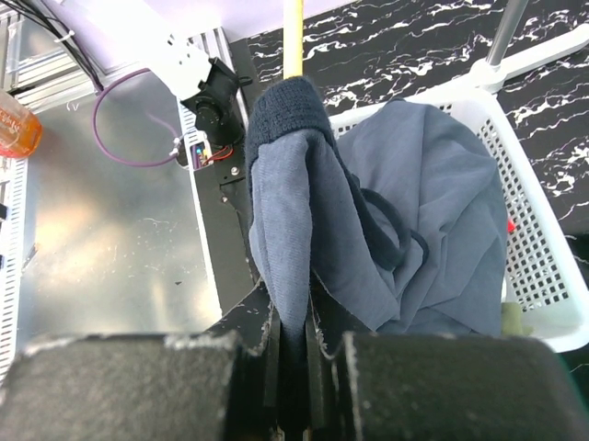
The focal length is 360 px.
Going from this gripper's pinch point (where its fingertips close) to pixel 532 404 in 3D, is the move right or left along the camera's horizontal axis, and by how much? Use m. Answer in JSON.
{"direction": "right", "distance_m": 0.021}

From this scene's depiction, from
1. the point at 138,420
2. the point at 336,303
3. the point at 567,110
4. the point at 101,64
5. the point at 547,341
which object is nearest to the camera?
the point at 138,420

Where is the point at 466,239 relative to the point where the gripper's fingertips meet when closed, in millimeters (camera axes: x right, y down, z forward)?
(164, -5, 198)

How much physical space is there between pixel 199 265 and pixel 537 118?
0.592 m

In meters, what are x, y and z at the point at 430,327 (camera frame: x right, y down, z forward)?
(0.124, 0.097, 0.338)

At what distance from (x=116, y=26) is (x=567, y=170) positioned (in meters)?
0.651

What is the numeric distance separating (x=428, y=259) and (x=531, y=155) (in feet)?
1.190

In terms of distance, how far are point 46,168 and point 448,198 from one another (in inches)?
29.92

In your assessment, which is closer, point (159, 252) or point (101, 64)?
point (159, 252)

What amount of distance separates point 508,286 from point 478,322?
150 mm

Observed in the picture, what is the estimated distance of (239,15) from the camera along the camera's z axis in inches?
31.14

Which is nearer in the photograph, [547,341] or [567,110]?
[547,341]

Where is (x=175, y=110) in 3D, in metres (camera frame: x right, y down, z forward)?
(-0.247, -0.229, 0.722)

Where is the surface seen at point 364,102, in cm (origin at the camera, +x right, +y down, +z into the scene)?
(12.0, -22.0, 64.6)

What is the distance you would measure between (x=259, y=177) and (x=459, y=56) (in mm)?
702

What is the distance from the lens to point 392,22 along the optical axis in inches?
28.11

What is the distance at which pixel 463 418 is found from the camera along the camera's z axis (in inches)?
1.15

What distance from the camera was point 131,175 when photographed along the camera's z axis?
2.214 feet

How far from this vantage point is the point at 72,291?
0.596 m

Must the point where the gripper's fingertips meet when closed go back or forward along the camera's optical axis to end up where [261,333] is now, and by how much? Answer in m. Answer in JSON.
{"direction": "back", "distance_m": 0.072}

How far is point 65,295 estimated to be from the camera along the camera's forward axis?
1.954 ft

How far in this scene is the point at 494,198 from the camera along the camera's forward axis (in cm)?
39.7

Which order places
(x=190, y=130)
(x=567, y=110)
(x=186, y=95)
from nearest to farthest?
1. (x=186, y=95)
2. (x=567, y=110)
3. (x=190, y=130)

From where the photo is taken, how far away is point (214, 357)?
0.132 ft

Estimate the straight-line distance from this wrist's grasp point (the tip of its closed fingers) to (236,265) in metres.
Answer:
0.422

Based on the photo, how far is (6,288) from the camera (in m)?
0.622

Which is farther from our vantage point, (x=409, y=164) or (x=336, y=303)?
(x=409, y=164)
